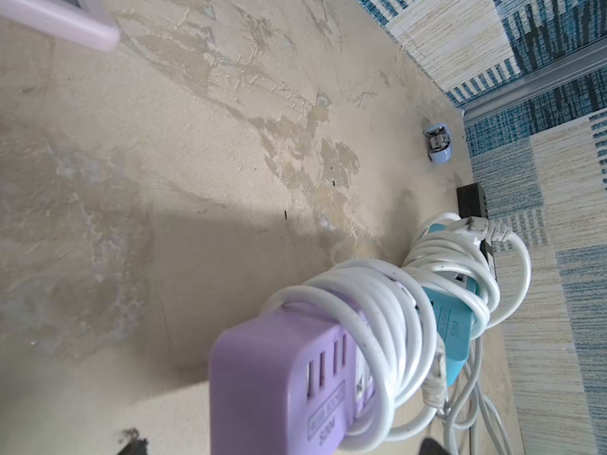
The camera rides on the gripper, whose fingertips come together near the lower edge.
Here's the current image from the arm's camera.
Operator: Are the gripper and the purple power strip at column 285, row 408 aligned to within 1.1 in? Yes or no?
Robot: yes
